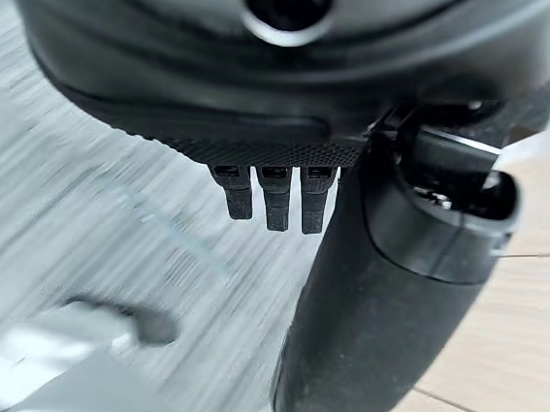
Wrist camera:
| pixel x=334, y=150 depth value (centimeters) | 8.2 |
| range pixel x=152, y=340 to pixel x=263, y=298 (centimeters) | 23.9 |
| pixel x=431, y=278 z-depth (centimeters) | 5.8 |
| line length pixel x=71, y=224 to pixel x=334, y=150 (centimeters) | 60.7 |
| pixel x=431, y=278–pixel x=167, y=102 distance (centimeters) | 6.1 |
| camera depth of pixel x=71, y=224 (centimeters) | 55.9 |
